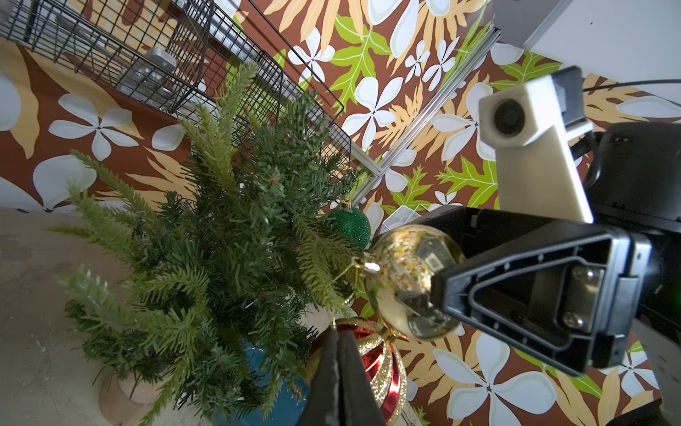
> What's the as-the-crow-flies distance from the green glitter ornament at (350, 224) to the shiny gold ornament at (409, 280)?
In the real scene, the green glitter ornament at (350, 224) and the shiny gold ornament at (409, 280) are separated by 14.4 cm, point to point.
> What's the as-the-crow-flies distance from the tan pot at (121, 394) to the red-gold striped ornament at (385, 365)?
In the real scene, the tan pot at (121, 394) and the red-gold striped ornament at (385, 365) are separated by 30.2 cm, point to point.
> What's the as-the-crow-flies distance from the spot at pixel (389, 37) to the spot at pixel (465, 405)?
In the real scene, the spot at pixel (389, 37) and the spot at pixel (465, 405) are separated by 91.9 cm, point to point.
> What's the as-the-crow-flies distance from the spot at pixel (584, 64) to the spot at pixel (99, 377)?
In the real scene, the spot at pixel (584, 64) and the spot at pixel (99, 377) are separated by 116.8 cm, point to point.
> What's the as-the-crow-flies distance from the spot at pixel (604, 334) to the spot at pixel (344, 54)?
In the real scene, the spot at pixel (604, 334) and the spot at pixel (344, 54) are separated by 56.7 cm, point to point.
> More than 40 cm between the camera and the red-gold striped ornament at (385, 365)?
no
> Taking the shiny gold ornament at (409, 280) as the reference, how far behind it is the spot at pixel (584, 64) in depth?
The spot at pixel (584, 64) is more remote from the camera than the shiny gold ornament at (409, 280) by 52.2 cm.
> Give me the depth of the tan pot at (121, 394).
From where the picture was taken, the tan pot at (121, 394) is about 26.0 cm away.
